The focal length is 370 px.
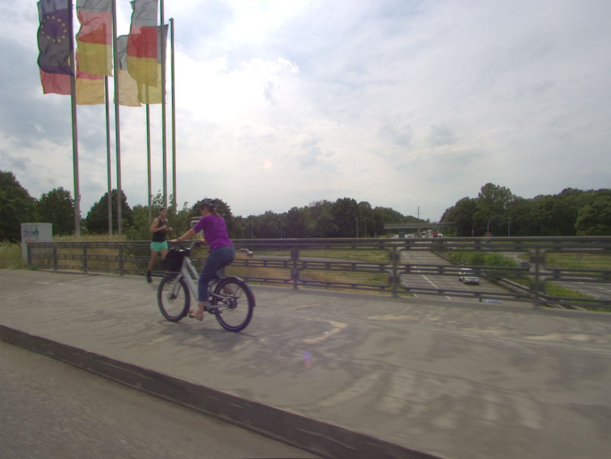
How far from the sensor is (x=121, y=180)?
89.1 feet

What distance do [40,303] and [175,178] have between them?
27330 millimetres

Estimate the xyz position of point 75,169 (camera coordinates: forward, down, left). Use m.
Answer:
(30.43, -4.89, 19.60)

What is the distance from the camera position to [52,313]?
6275mm

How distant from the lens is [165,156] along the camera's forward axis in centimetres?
2961

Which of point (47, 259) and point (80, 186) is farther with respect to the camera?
point (80, 186)

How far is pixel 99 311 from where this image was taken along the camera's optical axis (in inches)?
251

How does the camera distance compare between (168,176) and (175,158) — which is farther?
(175,158)

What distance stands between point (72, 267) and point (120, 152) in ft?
54.5

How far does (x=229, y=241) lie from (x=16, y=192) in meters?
75.9

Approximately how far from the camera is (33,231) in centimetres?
1786

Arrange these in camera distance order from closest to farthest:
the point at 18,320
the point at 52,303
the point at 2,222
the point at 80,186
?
1. the point at 18,320
2. the point at 52,303
3. the point at 80,186
4. the point at 2,222

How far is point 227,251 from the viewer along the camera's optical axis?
484 centimetres

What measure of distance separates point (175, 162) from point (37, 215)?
47.6 meters

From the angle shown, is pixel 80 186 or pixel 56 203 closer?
pixel 80 186

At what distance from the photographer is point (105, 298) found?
7630 millimetres

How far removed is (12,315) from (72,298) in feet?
4.99

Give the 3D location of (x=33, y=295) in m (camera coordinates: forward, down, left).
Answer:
(8.10, 1.45, 6.24)

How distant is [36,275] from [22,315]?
7411 millimetres

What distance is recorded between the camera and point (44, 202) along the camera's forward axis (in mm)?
69339

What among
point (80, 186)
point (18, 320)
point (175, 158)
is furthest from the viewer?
point (175, 158)

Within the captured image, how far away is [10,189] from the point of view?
199ft

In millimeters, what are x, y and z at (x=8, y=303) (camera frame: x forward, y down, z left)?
(7294, 1466, 6160)
